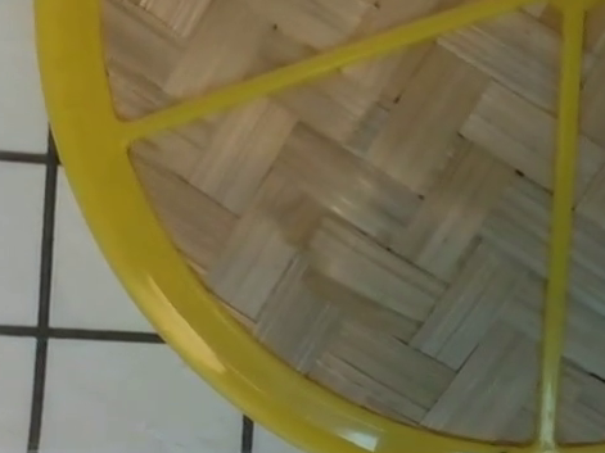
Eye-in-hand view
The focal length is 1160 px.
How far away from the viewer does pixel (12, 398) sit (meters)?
It's 0.26 m away.

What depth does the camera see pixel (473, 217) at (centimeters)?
Approximately 24 cm.

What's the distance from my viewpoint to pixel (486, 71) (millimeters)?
Pixel (486, 71) sits about 235 mm away.

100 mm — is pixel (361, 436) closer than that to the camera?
nope

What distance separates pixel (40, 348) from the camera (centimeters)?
26 cm, roughly.

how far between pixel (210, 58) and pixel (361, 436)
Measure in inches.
About 3 in, straight-line.

